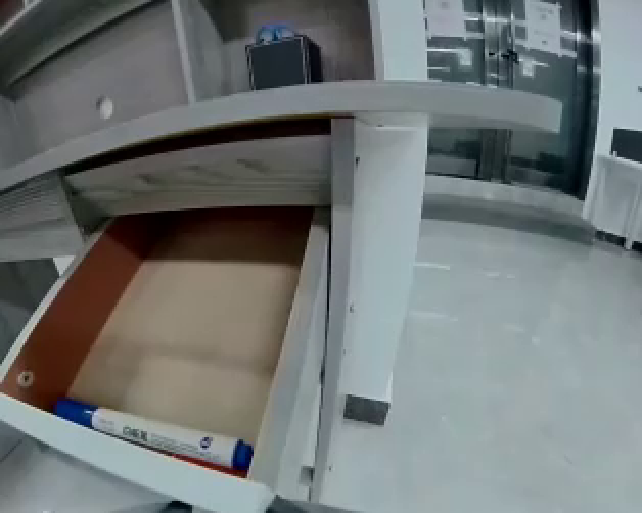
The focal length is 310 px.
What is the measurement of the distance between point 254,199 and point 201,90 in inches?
13.51

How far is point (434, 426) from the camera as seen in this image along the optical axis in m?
0.761

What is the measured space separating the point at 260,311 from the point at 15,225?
26.3 cm

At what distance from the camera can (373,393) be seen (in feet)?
2.447

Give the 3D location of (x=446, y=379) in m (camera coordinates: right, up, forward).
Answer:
(0.414, -0.361, 0.939)

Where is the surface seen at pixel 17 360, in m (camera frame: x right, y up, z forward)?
(-0.189, -0.054, 0.125)

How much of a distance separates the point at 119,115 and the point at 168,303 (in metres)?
0.580

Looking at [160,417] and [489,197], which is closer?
[160,417]

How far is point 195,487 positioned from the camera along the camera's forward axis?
7.4 cm

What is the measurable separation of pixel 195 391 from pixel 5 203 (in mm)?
267

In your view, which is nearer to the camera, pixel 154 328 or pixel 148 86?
pixel 154 328

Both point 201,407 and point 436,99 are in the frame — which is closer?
point 436,99

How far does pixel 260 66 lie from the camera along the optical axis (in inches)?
17.08

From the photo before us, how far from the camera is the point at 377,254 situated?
24.74 inches

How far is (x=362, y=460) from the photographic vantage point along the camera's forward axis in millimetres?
649

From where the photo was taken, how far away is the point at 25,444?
1.731ft

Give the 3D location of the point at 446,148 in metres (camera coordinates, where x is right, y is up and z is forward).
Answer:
(1.154, 1.006, 2.960)

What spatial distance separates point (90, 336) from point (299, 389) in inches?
7.20

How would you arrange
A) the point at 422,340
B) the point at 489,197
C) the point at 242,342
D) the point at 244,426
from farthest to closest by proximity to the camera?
1. the point at 489,197
2. the point at 422,340
3. the point at 242,342
4. the point at 244,426

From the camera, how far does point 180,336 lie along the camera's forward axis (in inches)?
7.89

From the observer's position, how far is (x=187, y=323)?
0.208 metres

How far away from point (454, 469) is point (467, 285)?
3.558 ft

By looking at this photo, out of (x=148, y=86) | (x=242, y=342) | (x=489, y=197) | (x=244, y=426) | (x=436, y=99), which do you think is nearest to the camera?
(x=436, y=99)
